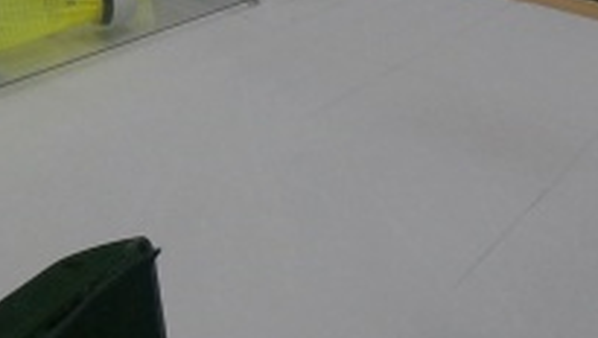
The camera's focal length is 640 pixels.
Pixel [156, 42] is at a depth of 0.39 meters.
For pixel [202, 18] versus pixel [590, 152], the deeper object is pixel [202, 18].
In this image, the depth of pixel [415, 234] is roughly 0.23 meters.
